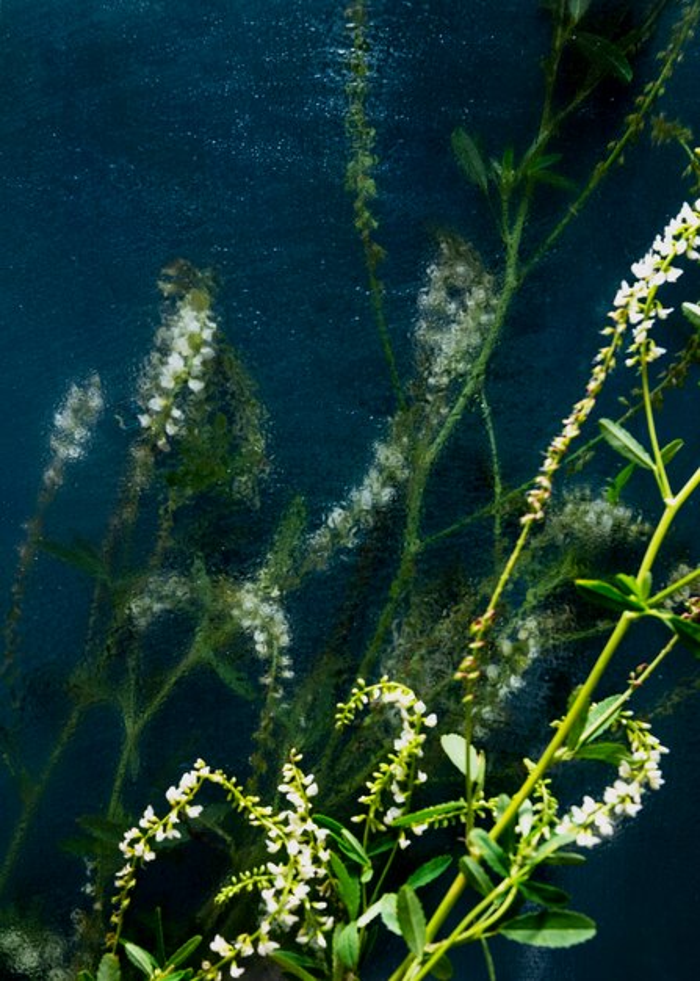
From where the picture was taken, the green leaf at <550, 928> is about sixty-three centimetres away.
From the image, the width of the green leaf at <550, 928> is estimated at one centimetre.
